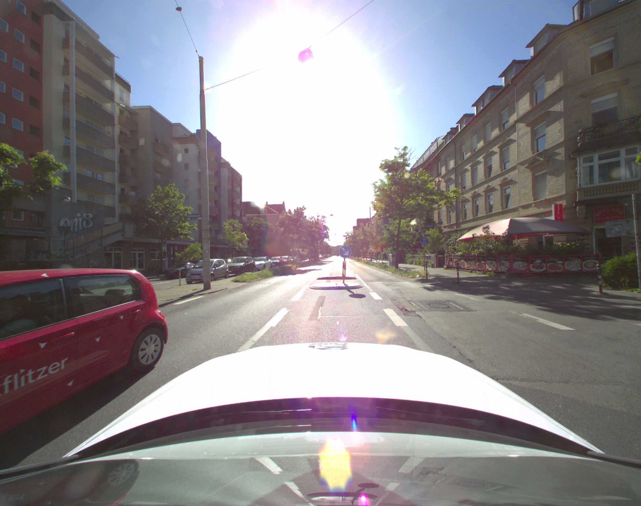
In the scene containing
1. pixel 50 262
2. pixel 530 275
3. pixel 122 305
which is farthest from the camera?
pixel 50 262

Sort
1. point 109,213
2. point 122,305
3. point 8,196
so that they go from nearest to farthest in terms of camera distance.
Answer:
point 122,305 < point 8,196 < point 109,213

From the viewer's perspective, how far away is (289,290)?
10628mm

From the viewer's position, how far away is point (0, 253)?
47.1ft

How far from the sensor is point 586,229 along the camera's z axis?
46.8 ft

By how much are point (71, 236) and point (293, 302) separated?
775 inches

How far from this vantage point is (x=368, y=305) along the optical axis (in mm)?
7014

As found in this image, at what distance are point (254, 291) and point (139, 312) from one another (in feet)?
24.9

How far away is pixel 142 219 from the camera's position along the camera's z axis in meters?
24.7

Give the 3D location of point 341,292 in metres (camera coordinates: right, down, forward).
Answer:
(0.67, 1.61, 9.67)

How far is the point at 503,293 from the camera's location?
8.72 m

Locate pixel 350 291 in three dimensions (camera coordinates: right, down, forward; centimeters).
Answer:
(108, 163, 1004)

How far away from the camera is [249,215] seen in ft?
222

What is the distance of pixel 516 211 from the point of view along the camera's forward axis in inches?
812

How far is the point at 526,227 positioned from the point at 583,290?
723cm

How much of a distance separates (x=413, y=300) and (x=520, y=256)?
9837mm

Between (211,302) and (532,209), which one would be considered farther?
(532,209)

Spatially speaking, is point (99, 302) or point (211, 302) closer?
point (99, 302)

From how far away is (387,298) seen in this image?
799 cm

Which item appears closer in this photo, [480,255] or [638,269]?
[638,269]

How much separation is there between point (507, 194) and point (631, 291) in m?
16.5

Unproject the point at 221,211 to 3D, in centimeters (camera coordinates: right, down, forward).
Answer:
(-2202, -850, 5100)

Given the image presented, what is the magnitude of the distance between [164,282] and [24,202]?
1982 centimetres
